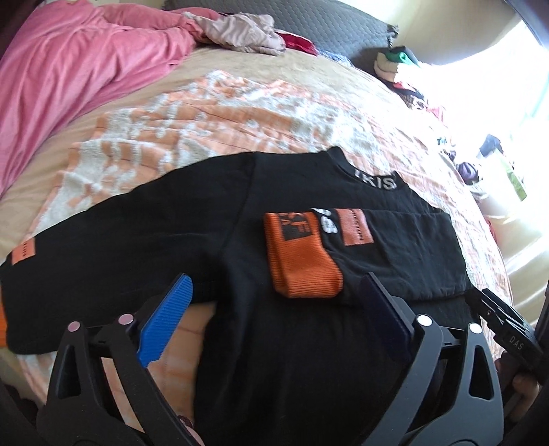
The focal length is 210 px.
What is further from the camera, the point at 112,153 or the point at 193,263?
the point at 112,153

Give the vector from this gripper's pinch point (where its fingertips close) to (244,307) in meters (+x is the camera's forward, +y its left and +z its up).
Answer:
(0.007, 0.020, -0.027)

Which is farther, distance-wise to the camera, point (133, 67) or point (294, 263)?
point (133, 67)

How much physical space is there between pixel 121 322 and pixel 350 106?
2.217 ft

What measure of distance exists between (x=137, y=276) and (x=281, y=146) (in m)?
0.25

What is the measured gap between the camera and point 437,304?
19.6 centimetres

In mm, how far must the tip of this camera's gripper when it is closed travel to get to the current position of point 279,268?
48

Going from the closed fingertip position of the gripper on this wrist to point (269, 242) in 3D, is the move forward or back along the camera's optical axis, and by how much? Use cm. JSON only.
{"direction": "forward", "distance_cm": 6.0}

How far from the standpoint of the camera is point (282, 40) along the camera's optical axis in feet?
2.77

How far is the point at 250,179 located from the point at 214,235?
7.9 cm

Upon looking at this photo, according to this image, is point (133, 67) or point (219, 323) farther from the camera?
point (133, 67)

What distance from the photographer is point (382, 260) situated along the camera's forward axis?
21.4 cm

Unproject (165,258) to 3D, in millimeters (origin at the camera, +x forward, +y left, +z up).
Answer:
(142, 81, -29)

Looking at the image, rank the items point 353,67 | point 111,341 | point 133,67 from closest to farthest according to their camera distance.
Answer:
point 111,341 < point 133,67 < point 353,67

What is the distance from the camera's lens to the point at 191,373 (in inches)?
4.54

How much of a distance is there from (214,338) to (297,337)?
2.42 inches

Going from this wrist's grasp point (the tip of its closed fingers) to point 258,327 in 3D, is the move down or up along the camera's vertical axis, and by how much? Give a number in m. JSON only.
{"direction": "down", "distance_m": 0.042}

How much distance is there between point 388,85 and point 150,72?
1665mm

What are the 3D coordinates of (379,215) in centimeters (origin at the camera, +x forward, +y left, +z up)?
(25.4, -13.8, 0.5)

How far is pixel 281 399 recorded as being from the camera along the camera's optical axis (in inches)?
4.26

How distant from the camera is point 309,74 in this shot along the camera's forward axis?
70.2 centimetres

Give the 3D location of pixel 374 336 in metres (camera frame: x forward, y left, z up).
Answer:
(0.155, -0.091, -0.106)

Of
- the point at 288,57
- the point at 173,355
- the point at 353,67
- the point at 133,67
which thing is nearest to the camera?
the point at 173,355

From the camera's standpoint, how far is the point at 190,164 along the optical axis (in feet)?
0.70

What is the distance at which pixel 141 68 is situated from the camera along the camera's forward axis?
351 mm

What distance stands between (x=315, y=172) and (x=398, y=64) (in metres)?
1.69

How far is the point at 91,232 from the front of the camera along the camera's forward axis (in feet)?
0.49
